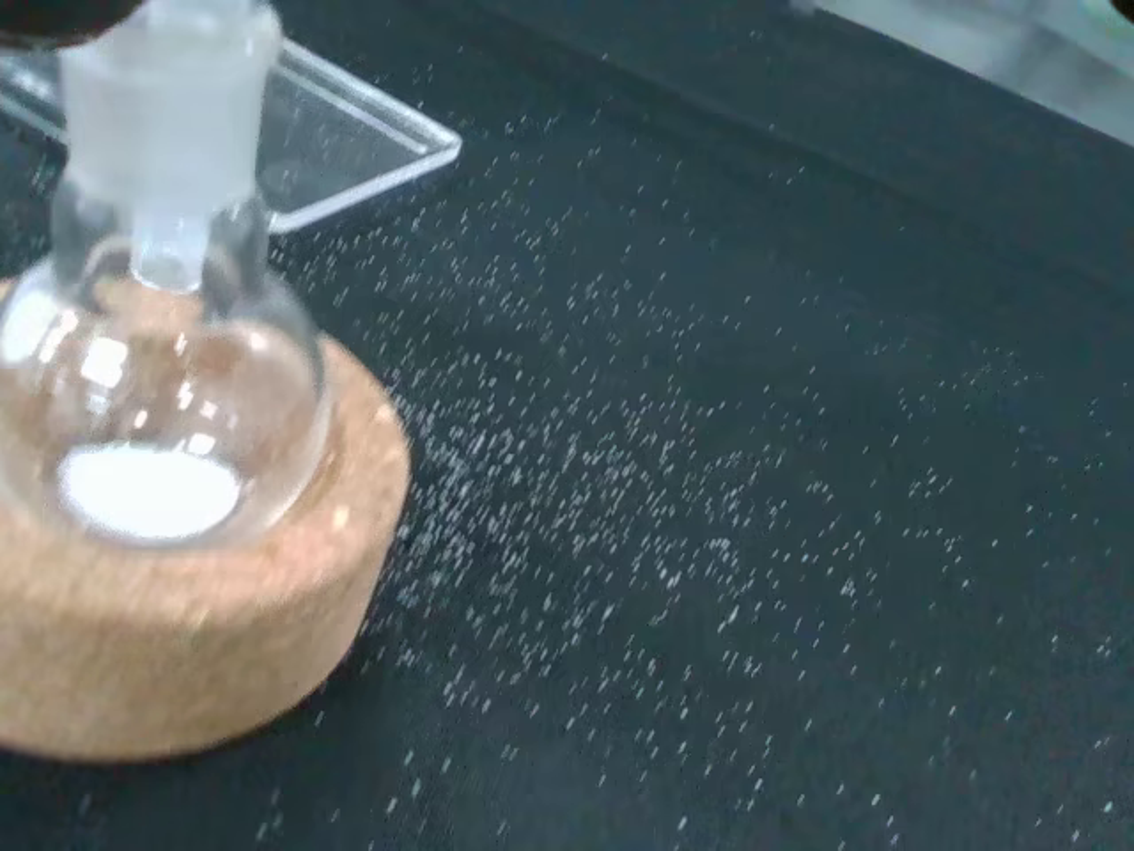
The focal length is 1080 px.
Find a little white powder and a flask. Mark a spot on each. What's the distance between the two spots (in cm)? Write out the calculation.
Little white powder: pixel (149, 491), depth ≈ 15.0 cm
Flask: pixel (163, 398), depth ≈ 15.1 cm
Difference in the image plane ≈ 1.3 cm
Depth difference = 15.1 − 15.0 = 0.1 cm
Total distance = √(difference in the image plane² + depth difference²) = √(1.3² + 0.1²) = 1.3 cm
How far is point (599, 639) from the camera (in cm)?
20.2
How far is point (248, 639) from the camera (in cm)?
14.8
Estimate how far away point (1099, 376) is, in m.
0.389
